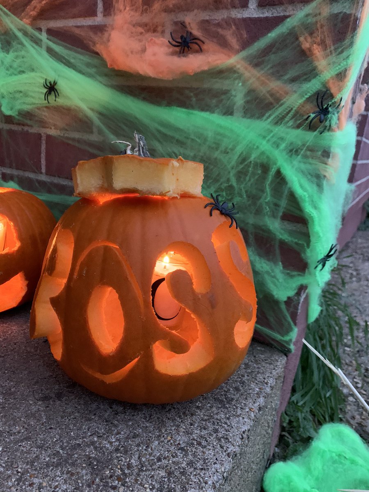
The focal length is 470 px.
### The pumpkin lid closer than 800 millimeters to the lens? Return a boolean.
True

### camera to the spider on brick at 185,41 distance pls
Close to 650 millimeters.

### For the black plastic spider at 325,113 and point 358,414, whose distance to the camera is larger?
point 358,414

### Determine whether the carved pumpkin at 145,289 or point 131,81 is closer to the camera.
It looks like the carved pumpkin at 145,289 is nearer.

### Which one's further back, the lit candle inside pumpkin at 161,290 or point 104,7?
It's point 104,7.

